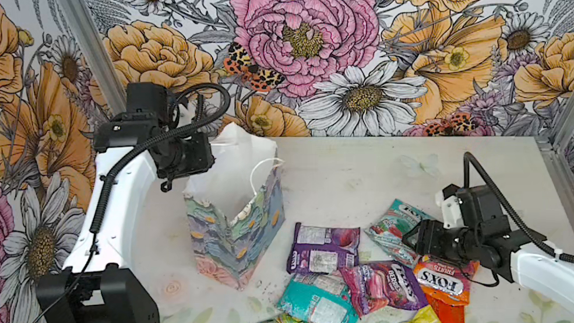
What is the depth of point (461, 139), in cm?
127.7
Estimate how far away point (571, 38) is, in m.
1.044
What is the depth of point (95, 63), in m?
1.040
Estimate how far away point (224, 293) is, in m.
0.950
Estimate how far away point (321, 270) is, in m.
0.952
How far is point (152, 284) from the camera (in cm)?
96.8
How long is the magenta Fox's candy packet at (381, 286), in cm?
16.4
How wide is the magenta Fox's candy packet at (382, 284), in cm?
10.0
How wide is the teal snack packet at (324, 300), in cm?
17.0
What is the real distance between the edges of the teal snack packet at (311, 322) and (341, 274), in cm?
13.1
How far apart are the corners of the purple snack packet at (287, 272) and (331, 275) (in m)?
0.095
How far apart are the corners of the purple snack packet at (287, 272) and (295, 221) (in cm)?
12.9
